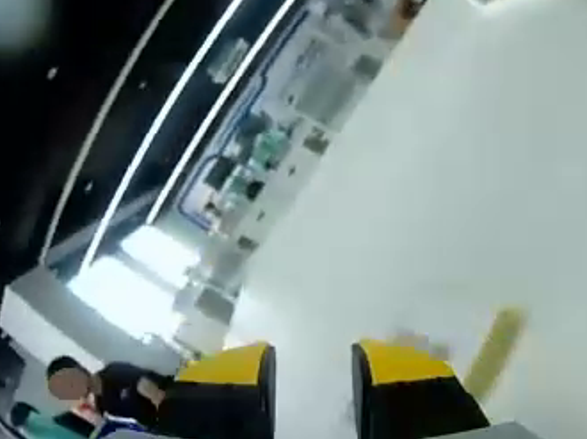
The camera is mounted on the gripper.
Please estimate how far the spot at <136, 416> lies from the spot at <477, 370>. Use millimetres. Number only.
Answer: 1924
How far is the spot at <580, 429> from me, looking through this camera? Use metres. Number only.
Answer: 0.076
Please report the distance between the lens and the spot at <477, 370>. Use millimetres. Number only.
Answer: 126
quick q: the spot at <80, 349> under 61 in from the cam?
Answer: Nope.
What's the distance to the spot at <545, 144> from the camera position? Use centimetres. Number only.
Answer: 16.5
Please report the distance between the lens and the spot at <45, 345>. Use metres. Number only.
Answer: 3.280
